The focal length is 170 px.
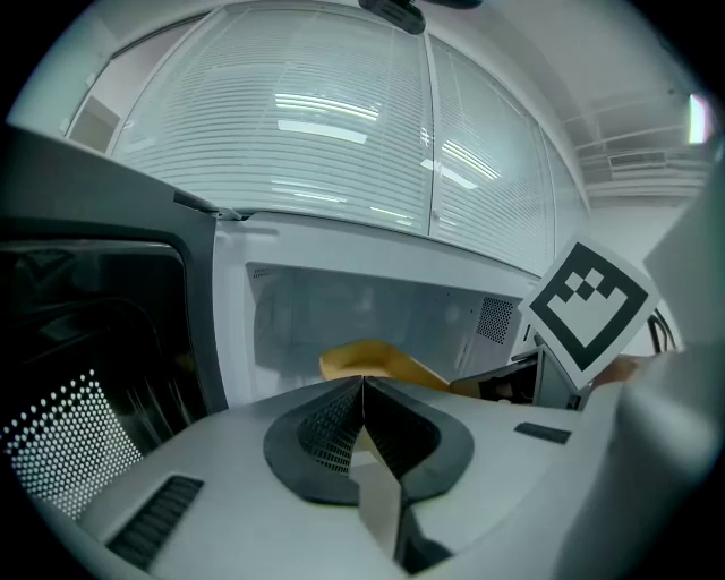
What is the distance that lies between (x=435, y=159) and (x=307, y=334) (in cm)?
61.7

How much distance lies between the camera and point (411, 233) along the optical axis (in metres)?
0.105

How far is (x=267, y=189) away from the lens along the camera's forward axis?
338 millimetres

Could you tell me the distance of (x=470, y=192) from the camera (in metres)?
0.480

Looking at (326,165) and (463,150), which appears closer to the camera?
(326,165)

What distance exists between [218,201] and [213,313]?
419 millimetres

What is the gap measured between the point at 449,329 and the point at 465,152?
628 mm

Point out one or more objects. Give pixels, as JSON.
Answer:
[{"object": "swung-out door", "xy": [92, 340]}]

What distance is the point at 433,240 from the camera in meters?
0.110

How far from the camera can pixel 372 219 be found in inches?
16.28

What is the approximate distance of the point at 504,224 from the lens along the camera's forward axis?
1.806 feet

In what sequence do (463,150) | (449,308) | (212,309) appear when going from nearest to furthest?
(212,309) → (449,308) → (463,150)

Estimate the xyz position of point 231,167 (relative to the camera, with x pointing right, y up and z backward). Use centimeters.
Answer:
(-31.9, 30.7, -30.1)

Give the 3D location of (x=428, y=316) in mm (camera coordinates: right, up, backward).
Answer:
(142, -52, -347)

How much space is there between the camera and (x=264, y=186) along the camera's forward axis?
334 millimetres

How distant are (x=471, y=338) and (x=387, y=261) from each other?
22.2 centimetres

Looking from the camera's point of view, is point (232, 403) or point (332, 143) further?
point (332, 143)

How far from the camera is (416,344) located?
376 mm
